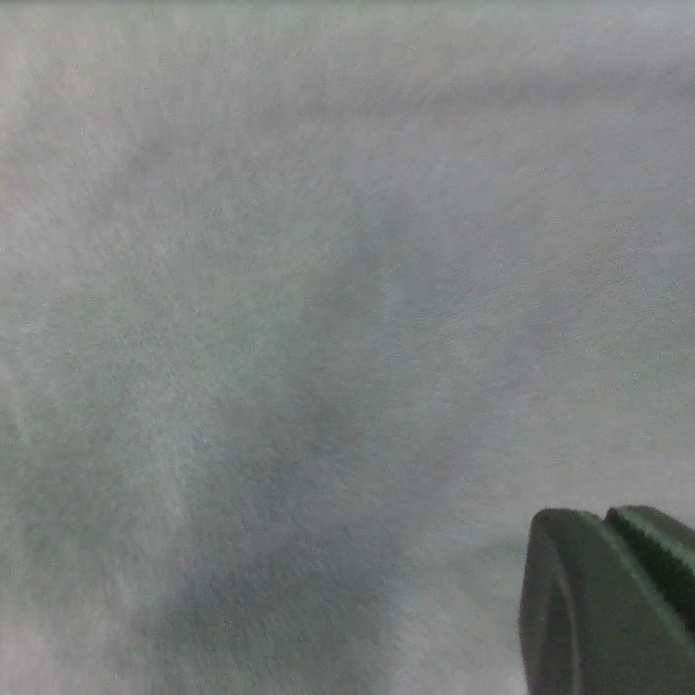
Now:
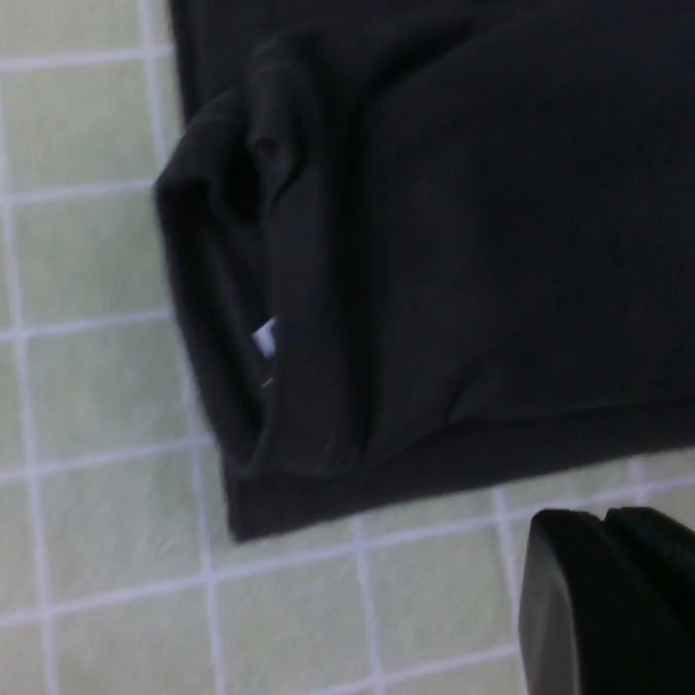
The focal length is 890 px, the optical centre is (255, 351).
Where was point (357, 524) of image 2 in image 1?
out of view
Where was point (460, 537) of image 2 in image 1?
out of view
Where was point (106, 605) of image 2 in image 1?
out of view
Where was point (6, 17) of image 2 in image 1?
out of view
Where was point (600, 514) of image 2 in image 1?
on the gripper
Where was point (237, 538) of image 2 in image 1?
out of view
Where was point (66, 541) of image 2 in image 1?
out of view
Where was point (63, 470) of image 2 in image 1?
out of view
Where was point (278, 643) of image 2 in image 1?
out of view
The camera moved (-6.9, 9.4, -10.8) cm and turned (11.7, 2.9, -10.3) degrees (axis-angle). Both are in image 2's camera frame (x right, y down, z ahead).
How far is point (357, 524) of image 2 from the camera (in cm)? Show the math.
Match in image 1: out of view, so can't triangulate
Estimated depth ≈ 27.8 cm
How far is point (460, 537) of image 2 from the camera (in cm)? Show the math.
Match in image 1: out of view, so can't triangulate
Estimated depth ≈ 28.4 cm
